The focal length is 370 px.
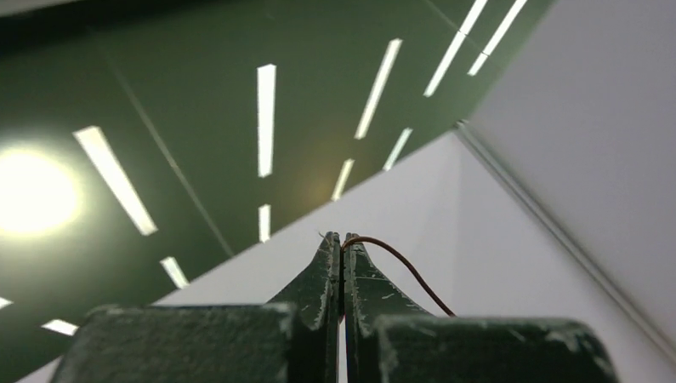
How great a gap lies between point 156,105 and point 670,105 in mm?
1189

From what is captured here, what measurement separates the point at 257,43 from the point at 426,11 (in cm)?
73.7

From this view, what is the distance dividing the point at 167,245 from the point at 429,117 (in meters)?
0.917

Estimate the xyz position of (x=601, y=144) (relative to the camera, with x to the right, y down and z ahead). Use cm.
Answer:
(52.8, -9.4, 72.0)

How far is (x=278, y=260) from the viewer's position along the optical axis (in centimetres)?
73.7

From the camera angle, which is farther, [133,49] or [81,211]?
[133,49]

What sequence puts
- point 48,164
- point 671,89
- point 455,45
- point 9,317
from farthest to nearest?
point 455,45
point 48,164
point 9,317
point 671,89

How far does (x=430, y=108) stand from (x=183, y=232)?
0.899 m

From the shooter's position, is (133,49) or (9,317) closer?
(9,317)

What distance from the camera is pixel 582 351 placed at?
0.101 feet

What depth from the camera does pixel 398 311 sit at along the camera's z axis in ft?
0.245

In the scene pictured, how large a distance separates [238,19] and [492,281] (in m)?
1.162

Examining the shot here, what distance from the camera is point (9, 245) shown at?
2.949 feet

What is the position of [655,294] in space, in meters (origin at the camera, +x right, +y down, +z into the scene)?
(0.671, 0.217, 0.755)

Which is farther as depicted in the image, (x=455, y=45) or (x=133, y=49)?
(x=455, y=45)

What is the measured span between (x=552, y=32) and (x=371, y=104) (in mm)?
622

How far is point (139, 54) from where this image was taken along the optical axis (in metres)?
1.130

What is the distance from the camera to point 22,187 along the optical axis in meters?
0.940

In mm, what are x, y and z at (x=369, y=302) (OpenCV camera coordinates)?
(7, 24, 79)

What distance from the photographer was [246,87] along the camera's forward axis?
1.170m

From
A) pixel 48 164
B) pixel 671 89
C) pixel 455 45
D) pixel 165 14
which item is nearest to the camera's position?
pixel 671 89

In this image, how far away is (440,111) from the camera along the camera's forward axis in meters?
1.294

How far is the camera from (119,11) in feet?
3.845
